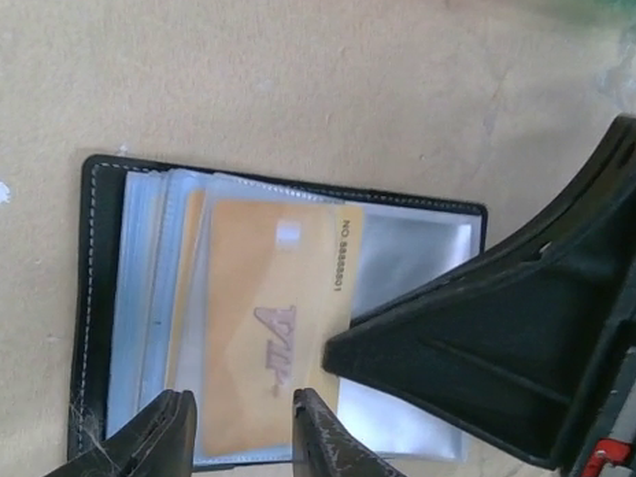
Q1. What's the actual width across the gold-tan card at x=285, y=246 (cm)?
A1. I'd estimate 4.7 cm.

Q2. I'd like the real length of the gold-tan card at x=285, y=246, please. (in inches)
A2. close to 3.4 in

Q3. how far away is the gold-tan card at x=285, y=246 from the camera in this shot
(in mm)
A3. The camera is 205 mm from the gold-tan card at x=285, y=246.

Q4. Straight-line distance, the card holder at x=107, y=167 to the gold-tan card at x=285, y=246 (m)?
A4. I get 0.065 m.

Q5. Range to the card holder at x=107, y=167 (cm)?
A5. It's about 17.8 cm away.

